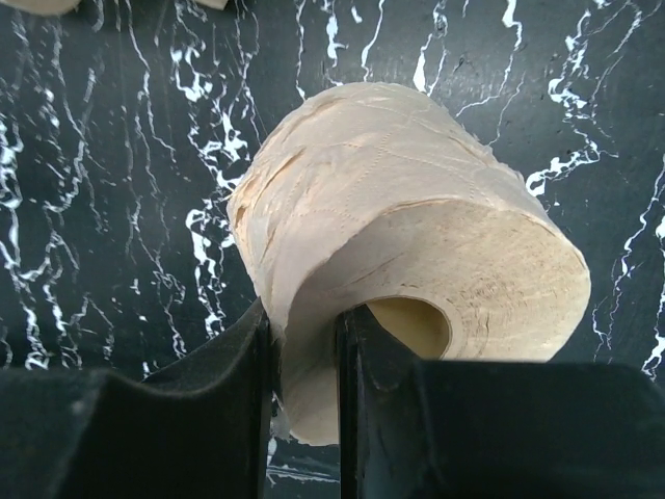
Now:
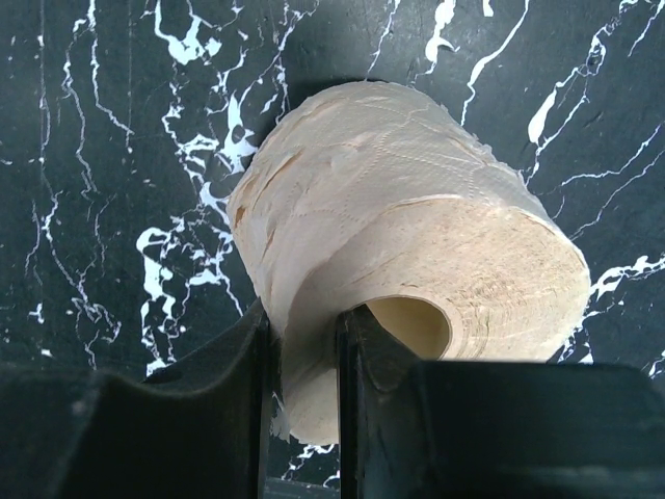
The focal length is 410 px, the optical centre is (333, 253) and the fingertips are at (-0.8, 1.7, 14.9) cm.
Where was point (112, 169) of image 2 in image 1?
[166, 175]
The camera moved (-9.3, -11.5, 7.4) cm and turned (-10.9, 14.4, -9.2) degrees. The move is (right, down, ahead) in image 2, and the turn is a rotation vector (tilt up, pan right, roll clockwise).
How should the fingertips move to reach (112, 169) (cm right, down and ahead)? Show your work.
Match in image 1: (166, 175)
Lens distortion: small
With the camera's turn undone = (166, 175) rotated by (10.9, -14.4, 9.2) degrees = (37, 28)
Parallax in y = 28 - 169 = -141 px
Pixels from centre = 28 - 253 = -225 px
Depth = (focal length * move down - pixels from centre * move ahead) / parallax = (410 * (-11.5) - (-225) * 7.4) / (-141) = (-4715 - (-1665)) / (-141) = -3050 / (-141) = 21.6 cm
Right of the camera = (x - centre x) * depth / focal length = (112 - 333) * 21.6 / 410 = -11.6 cm
Down from the camera = (y - centre y) * depth / focal length = (169 - 253) * 21.6 / 410 = -4.4 cm
Offset = (right, down, depth) - fingertips = (-11.6, -4.4, 21.6) - (-0.8, 1.7, 14.9) = (-10.8, -6.1, 6.7) cm
Between the fingers? no
